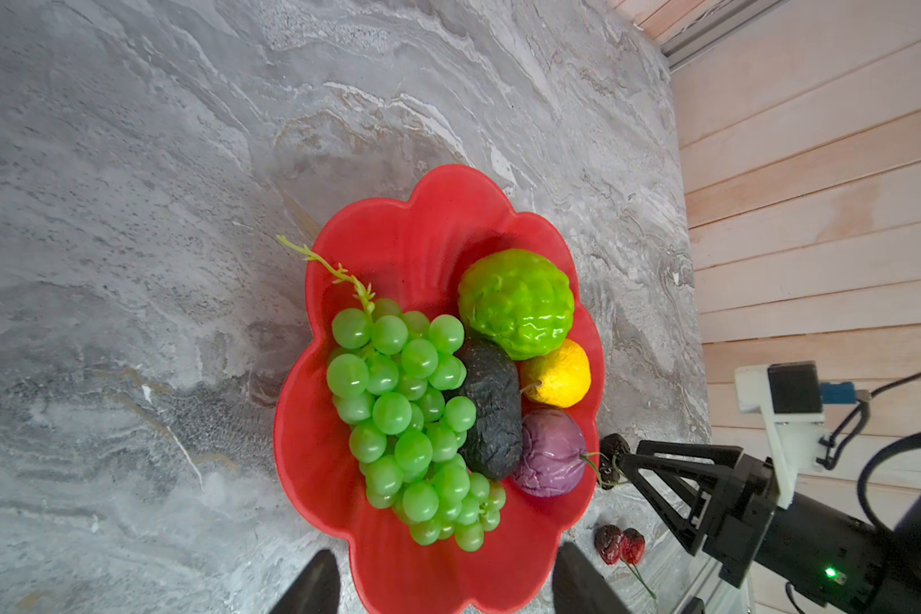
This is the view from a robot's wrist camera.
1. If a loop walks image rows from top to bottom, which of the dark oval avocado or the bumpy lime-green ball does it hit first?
the bumpy lime-green ball
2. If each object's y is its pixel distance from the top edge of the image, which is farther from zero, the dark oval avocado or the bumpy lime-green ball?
the dark oval avocado
